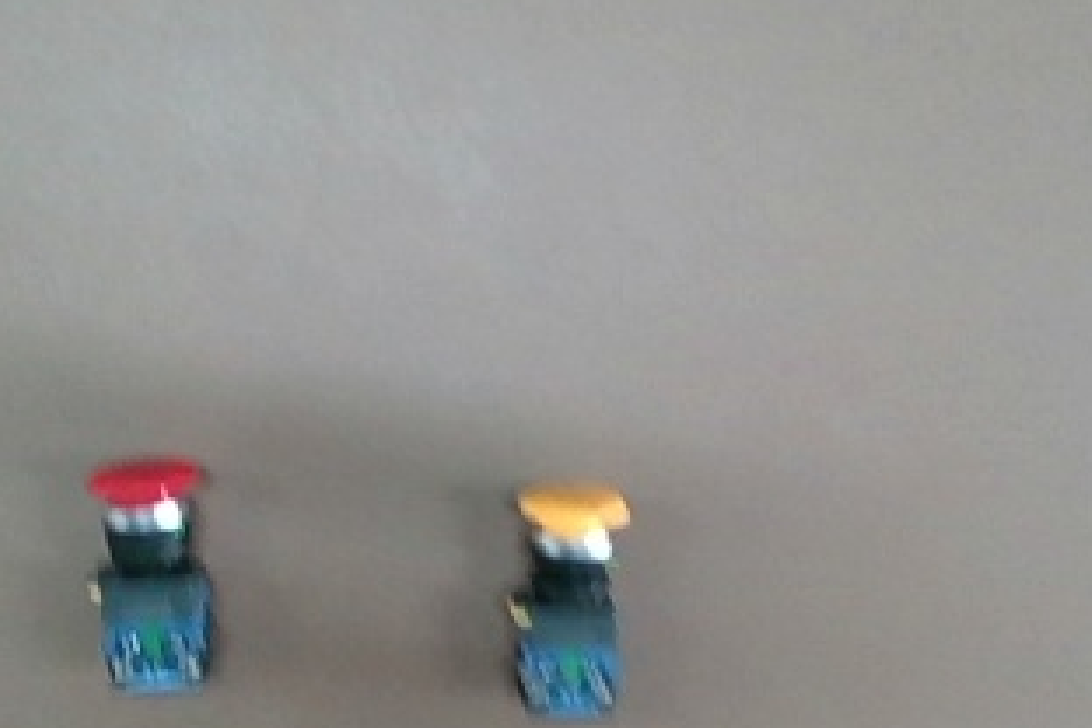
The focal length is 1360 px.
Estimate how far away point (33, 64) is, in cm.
47.0
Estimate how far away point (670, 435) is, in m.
0.506
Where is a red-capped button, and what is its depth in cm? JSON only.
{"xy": [134, 484], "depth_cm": 46.3}
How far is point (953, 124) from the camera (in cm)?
50.1
